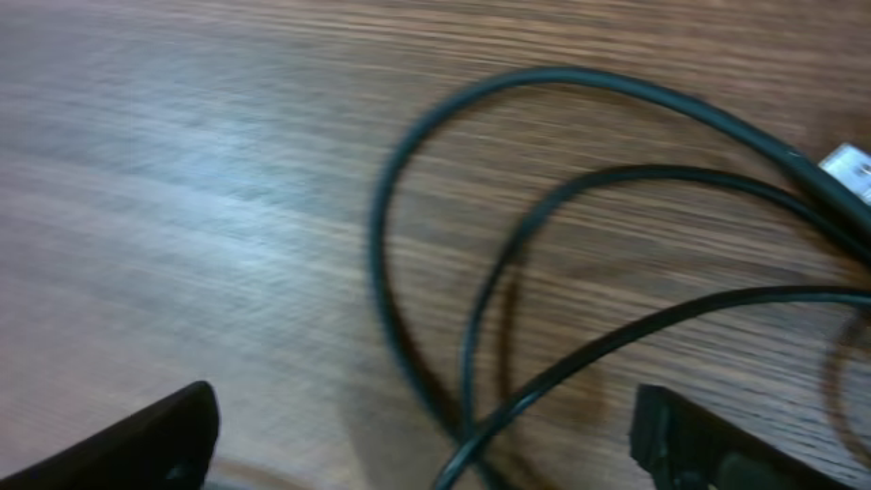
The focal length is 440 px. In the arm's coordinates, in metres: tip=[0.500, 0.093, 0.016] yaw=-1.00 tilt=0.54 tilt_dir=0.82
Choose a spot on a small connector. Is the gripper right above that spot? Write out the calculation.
Small connector: at (845, 164)
Going straight down, the gripper lands at: (443, 382)
Error right in the picture: about 0.098 m
Error up in the picture: about 0.056 m
Picture right, in the arm's axes = (cos(yaw), sin(yaw)) = (cos(-1.00), sin(-1.00)) = (0.540, -0.841)
Picture up, in the arm's axes = (-sin(yaw), cos(yaw)) = (0.841, 0.540)
Move = error right * picture right + error up * picture up = 0.098 * (0.540, -0.841) + 0.056 * (0.841, 0.540) = (0.100, -0.052) m
New position = tip + move = (0.500, 0.093) + (0.100, -0.052) = (0.600, 0.041) m
Length of the move = sqrt(0.100^2 + (-0.052)^2) = 0.113 m
Lined up (within 0.02 m)? 0.113 >= 0.02, so no
